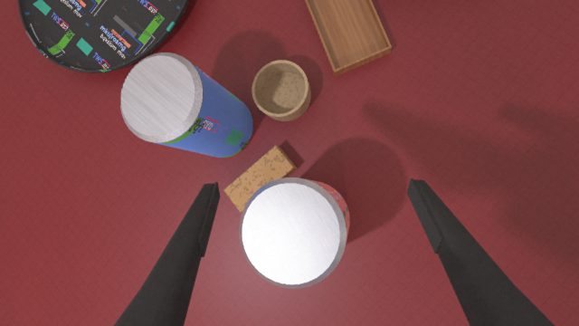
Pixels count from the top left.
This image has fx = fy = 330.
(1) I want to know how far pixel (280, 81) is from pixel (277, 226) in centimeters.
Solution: 17.1
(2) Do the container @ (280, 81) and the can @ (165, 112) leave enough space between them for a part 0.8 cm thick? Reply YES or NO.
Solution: YES
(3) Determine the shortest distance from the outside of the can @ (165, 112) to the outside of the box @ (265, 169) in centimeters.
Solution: 2.4
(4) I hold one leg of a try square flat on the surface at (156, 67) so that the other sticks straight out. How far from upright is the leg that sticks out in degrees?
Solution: 0
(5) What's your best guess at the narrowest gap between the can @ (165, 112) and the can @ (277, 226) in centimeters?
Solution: 6.3
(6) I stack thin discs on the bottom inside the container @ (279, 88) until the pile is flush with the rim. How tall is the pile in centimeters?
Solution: 2.3
